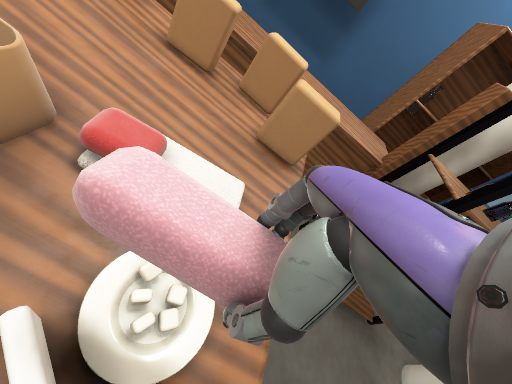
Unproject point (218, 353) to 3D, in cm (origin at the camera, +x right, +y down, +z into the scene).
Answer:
(-5.9, 25.5, 33.7)

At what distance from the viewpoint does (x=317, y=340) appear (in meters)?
1.38

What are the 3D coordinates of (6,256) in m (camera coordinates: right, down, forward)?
(-0.309, 0.080, 0.265)

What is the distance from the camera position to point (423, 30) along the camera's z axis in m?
2.10

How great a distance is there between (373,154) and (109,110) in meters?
1.63

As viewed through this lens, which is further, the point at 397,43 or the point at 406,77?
the point at 406,77

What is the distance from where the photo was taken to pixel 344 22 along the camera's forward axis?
2.22 metres

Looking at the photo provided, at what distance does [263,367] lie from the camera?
1.200 ft

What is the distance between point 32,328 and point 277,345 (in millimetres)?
1315

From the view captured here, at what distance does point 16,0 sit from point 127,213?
2.366 feet

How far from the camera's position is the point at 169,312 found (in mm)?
310

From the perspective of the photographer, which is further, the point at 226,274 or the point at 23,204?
the point at 23,204

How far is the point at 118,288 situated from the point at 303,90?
59.6cm

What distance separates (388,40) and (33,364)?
308.6 cm

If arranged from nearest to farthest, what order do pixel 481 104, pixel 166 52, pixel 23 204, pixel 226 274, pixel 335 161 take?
pixel 226 274
pixel 23 204
pixel 166 52
pixel 481 104
pixel 335 161

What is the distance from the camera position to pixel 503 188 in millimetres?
781

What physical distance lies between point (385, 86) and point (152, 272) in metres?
3.03

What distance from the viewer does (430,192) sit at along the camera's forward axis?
2550 millimetres

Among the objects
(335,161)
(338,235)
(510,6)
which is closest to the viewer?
(338,235)

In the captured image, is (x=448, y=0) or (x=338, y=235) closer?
(x=338, y=235)

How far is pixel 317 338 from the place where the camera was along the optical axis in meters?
1.39

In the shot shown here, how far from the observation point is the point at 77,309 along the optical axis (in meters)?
0.28

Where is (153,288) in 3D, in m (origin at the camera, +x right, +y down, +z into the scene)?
(-0.158, 0.149, 0.330)
